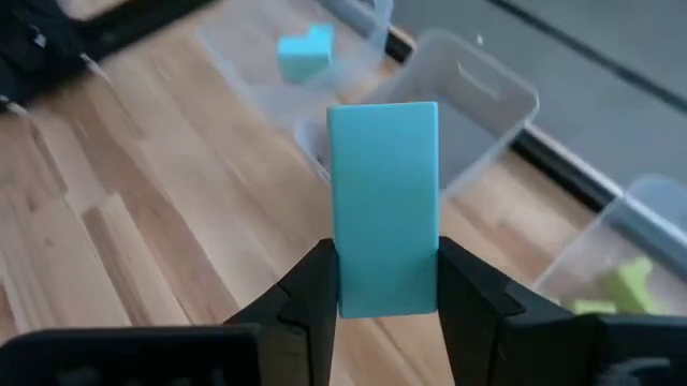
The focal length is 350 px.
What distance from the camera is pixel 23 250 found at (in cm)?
36.7

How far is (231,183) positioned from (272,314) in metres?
0.351

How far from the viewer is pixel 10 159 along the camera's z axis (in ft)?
1.397

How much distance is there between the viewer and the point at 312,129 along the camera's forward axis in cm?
34.4

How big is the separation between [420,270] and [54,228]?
0.443 m

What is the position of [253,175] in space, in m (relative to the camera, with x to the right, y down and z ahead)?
(-0.109, -0.021, 0.393)

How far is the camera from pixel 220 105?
44.5 centimetres

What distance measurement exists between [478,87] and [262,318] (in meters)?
0.363

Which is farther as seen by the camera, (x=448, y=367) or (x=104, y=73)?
(x=104, y=73)

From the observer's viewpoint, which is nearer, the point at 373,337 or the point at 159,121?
the point at 373,337

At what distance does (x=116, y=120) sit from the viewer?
44.4cm

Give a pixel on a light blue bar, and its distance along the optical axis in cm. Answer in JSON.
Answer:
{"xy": [383, 206], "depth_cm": 9.7}

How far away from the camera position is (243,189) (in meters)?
0.386

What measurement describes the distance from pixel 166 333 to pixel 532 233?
1.201 ft

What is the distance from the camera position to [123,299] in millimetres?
336

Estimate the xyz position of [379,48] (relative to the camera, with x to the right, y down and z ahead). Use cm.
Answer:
(3.7, -18.2, 43.5)

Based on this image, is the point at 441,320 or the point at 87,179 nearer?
the point at 441,320

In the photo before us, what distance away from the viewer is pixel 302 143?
0.314m
